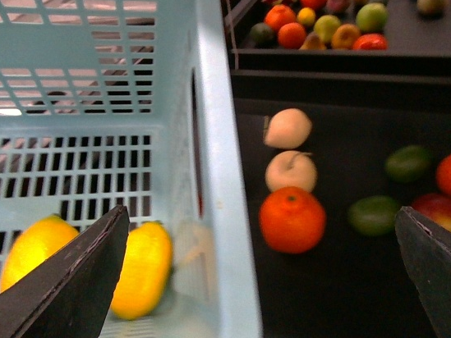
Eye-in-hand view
How far to the side of the end effector does the lemon @ (50, 233) lie in millimetres?
Answer: Left: 171 mm
Lateral offset, tool tip to the orange @ (292, 215) in millimetres?
Answer: Right: 77 mm
In the direction the fingers point, how far is the orange @ (292, 215) ahead of the jaws in millimetres?
Answer: 278 mm
What's the distance to the lemon @ (50, 233) from the camera position in millimetres?
Answer: 291 mm
For pointing straight at the lemon @ (50, 233), is the needed shift up or down in the camera frame?
Answer: Down
